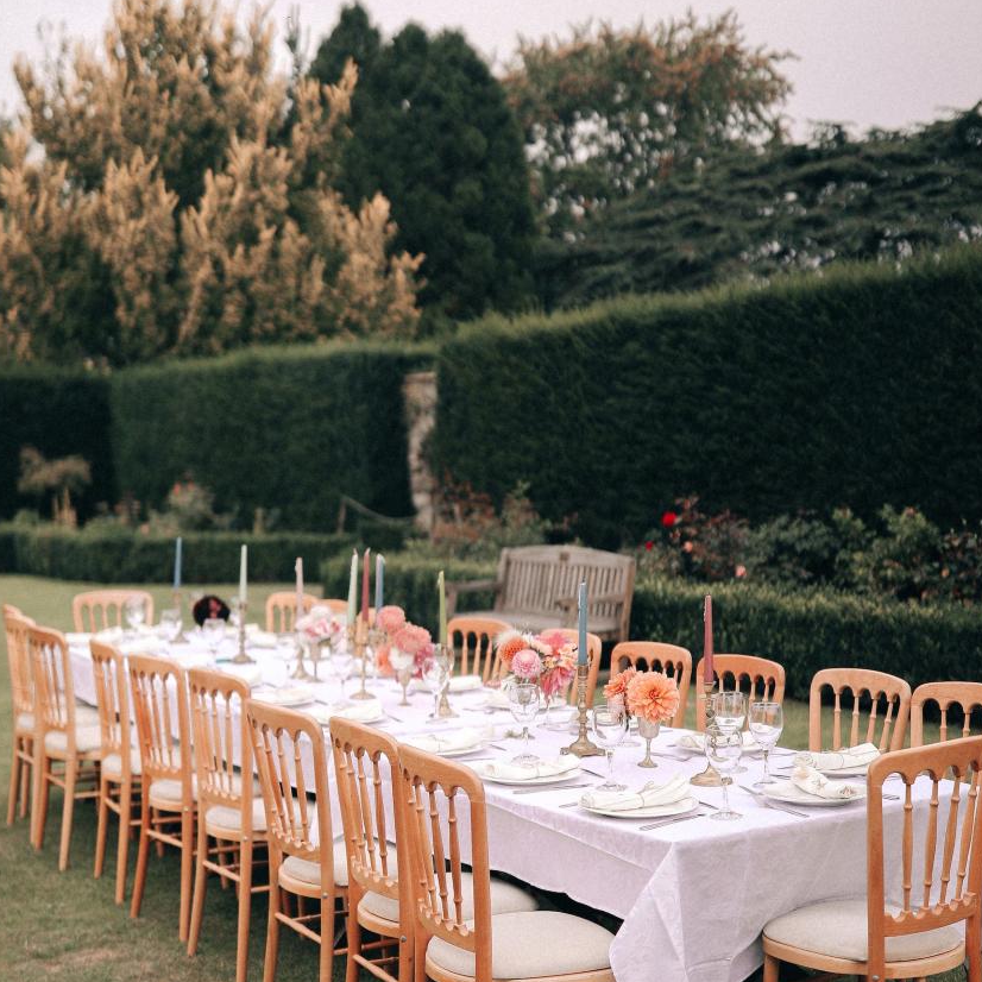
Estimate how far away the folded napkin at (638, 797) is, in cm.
370.4
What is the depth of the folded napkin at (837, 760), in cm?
405.1
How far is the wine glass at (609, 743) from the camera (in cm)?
460.2
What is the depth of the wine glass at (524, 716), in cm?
435.5
